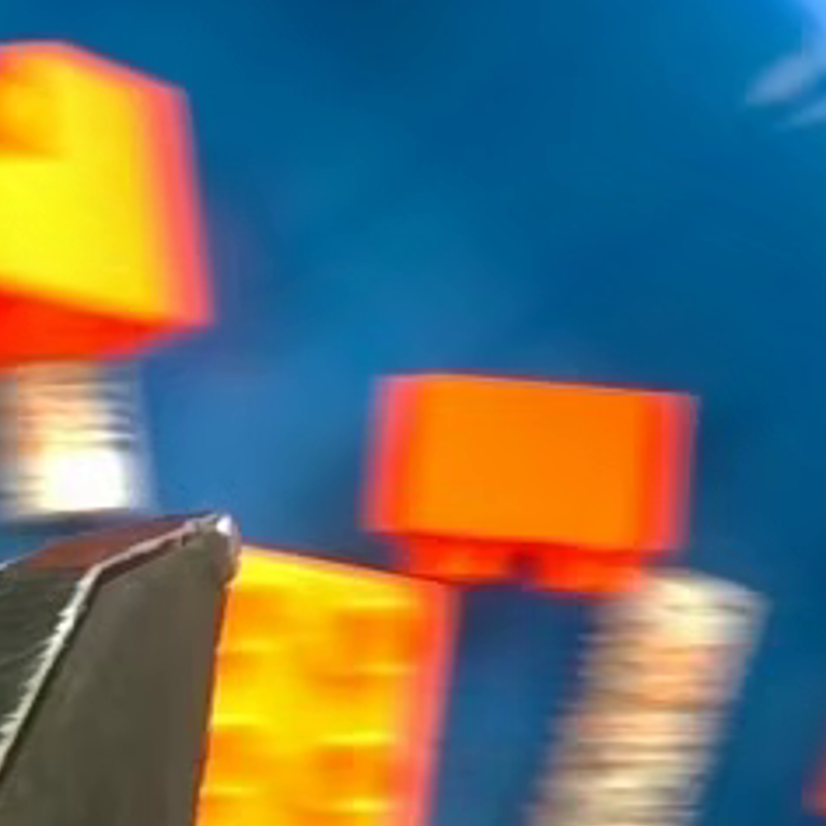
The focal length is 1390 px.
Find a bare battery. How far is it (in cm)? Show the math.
Location: (631, 764)
Edges: (553, 742), (699, 790)
Size in the image = sqrt((699 - 553)**2 + (790 - 742)**2) = 154 px
Real size ~ 1.6 cm
Distance = focal length * real size / size in the image = 1390 * 1.6 / 154 = 14.4 cm
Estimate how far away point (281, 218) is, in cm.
16.2
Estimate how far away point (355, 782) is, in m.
0.138
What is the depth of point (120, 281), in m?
0.152
